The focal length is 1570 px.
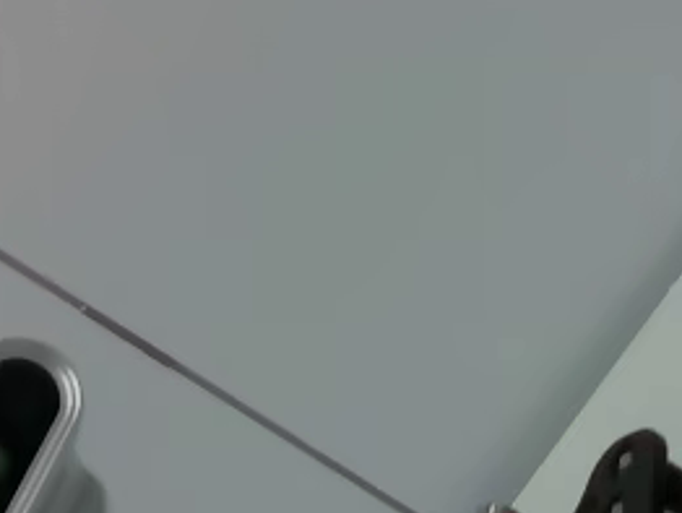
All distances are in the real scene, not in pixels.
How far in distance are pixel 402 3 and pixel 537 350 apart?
17.1 cm

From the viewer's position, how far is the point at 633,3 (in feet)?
2.320

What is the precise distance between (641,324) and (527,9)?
0.159 metres

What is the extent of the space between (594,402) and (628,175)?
10.6cm

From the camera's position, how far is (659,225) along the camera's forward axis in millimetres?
734

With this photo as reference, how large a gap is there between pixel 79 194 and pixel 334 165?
0.106 m

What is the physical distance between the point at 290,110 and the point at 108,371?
133mm

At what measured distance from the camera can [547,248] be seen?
2.366ft

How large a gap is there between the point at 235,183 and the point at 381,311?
0.087m

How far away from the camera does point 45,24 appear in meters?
0.643

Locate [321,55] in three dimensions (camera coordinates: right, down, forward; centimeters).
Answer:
(-0.8, -8.4, 67.4)

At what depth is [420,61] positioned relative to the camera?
0.686 m

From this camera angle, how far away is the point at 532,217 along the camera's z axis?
715 mm

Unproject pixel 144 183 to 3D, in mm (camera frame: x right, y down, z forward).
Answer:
(-80, -29, 666)

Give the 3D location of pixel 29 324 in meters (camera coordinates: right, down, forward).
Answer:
(-0.126, 0.028, 0.664)

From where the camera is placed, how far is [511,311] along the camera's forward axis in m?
0.722

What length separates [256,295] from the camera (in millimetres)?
688

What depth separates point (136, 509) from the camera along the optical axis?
69.0cm
